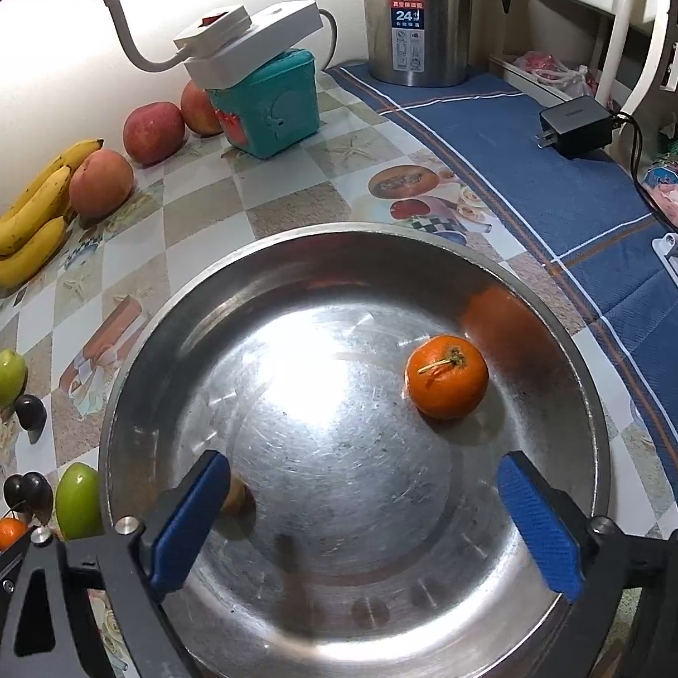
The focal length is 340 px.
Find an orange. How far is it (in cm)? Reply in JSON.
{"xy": [448, 376], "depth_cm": 13.5}
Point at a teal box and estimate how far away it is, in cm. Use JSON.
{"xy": [268, 112], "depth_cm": 21.3}
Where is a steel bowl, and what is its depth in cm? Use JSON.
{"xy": [373, 570], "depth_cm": 13.4}
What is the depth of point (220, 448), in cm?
16.1
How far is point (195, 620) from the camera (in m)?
0.110
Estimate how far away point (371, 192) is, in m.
0.222
